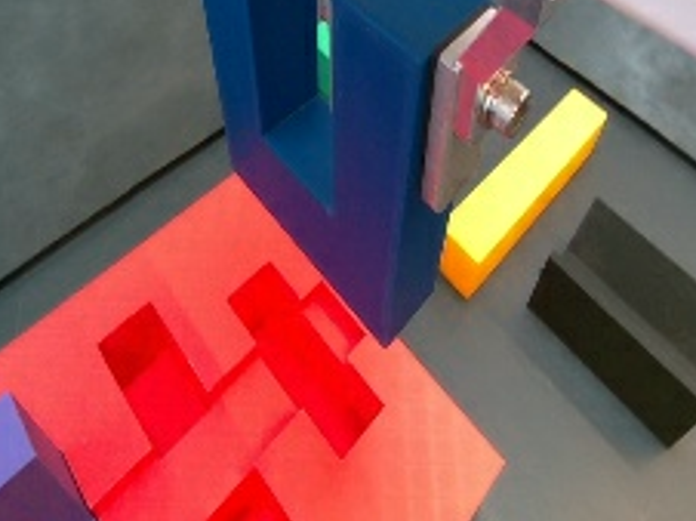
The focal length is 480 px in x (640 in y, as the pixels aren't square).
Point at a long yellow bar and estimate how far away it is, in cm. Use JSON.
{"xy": [500, 211], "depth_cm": 37.5}
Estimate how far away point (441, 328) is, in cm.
36.3
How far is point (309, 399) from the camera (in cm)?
31.2
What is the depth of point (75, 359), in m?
0.271
